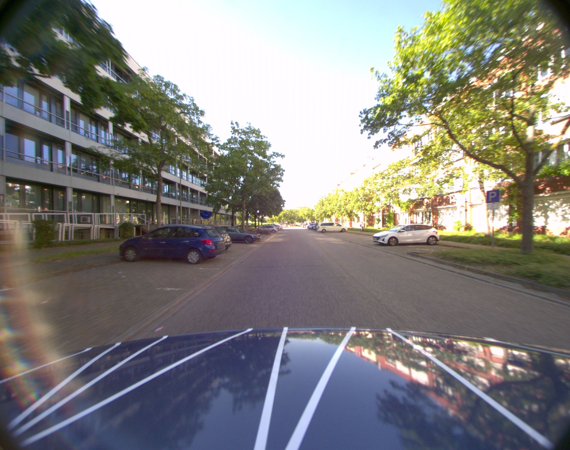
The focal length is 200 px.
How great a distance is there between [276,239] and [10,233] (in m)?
17.9

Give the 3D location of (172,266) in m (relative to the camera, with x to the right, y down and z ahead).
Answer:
(-4.46, 1.55, 7.89)

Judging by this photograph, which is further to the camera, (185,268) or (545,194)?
(545,194)

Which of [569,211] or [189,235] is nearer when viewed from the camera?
[189,235]

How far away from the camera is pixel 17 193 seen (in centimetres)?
1360

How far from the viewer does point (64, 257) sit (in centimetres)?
806

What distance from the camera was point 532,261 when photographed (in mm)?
6296

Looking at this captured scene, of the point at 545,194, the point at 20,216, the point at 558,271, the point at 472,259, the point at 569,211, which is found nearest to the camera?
the point at 558,271

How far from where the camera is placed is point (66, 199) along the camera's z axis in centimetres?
1551

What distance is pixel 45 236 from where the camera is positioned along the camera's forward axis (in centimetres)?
1032

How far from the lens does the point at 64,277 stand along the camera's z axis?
19.7ft

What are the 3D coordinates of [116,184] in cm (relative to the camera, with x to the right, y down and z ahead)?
(-1806, -459, 2129)

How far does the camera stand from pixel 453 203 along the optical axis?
21961 mm

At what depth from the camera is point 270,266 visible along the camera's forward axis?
25.8 ft

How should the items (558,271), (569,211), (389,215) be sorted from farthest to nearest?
(389,215)
(569,211)
(558,271)

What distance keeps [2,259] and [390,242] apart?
19.1 metres

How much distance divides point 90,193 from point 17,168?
6.09m

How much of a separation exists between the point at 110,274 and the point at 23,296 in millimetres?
1908

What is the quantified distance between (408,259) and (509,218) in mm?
13169

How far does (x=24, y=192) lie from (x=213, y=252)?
1679cm

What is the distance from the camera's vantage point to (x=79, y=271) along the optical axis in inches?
255

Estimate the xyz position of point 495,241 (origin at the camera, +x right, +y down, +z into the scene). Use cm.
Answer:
(1298, 90, 1243)

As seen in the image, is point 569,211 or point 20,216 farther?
point 569,211
